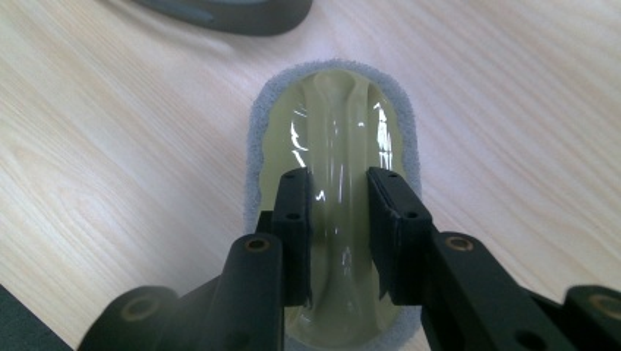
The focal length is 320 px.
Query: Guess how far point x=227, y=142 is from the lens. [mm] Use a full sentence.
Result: From the viewpoint of this photo, point x=227, y=142 is 192 millimetres away.
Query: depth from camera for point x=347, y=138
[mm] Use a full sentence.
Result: Point x=347, y=138 sits 103 millimetres from the camera.
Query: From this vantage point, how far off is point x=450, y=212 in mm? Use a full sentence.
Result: The depth at point x=450, y=212 is 190 millimetres.
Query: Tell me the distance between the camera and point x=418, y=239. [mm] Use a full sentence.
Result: In camera coordinates, point x=418, y=239 has a depth of 75 millimetres.
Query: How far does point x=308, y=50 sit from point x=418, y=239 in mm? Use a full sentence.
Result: The 3D distance between point x=418, y=239 and point x=308, y=50 comes to 146 millimetres.
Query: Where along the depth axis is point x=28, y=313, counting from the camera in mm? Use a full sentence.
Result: The photo places point x=28, y=313 at a depth of 203 millimetres.
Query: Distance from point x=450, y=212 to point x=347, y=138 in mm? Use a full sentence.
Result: The 3D distance between point x=347, y=138 and point x=450, y=212 comes to 118 millimetres.
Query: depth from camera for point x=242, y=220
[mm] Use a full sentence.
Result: The z-distance from the camera to point x=242, y=220 is 194 millimetres.
